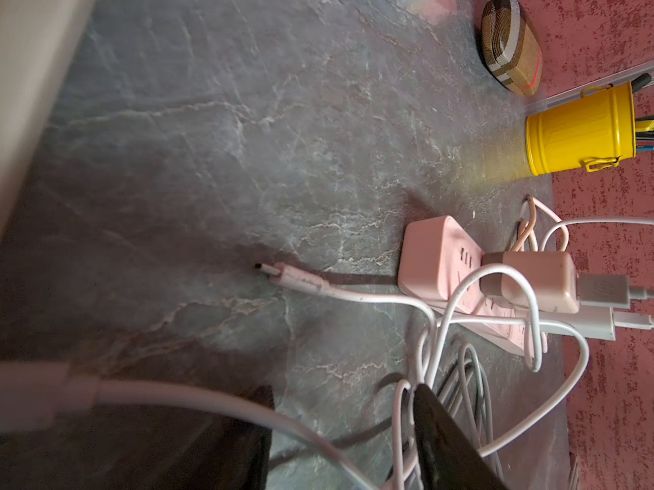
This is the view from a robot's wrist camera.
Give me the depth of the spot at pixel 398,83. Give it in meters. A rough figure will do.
0.17 meters.

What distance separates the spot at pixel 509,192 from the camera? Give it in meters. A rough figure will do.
0.33 meters.

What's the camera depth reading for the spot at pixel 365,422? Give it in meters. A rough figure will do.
0.13 meters.

